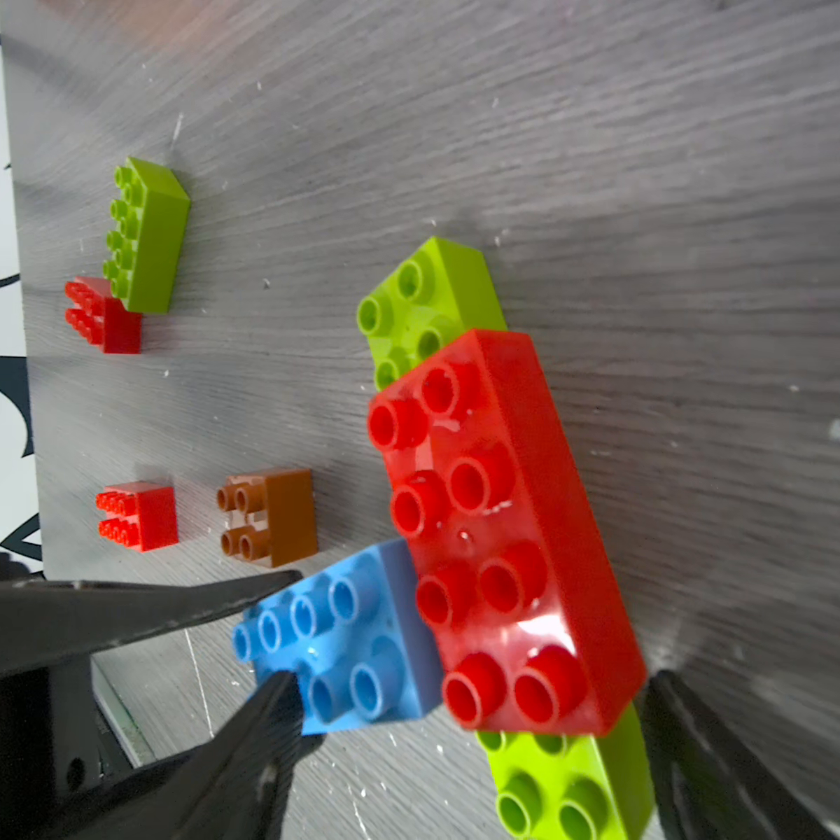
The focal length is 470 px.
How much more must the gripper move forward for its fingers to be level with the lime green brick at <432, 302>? 1.6in
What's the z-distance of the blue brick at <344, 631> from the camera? 3.9in
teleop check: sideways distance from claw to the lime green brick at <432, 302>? left 0.5in
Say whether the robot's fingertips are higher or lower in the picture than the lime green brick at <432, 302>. lower
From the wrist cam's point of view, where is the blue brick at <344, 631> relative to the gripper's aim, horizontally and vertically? left 1.2in and up 0.3in
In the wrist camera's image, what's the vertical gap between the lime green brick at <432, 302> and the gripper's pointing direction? up 2.5in
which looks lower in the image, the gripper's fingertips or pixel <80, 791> pixel <80, 791>
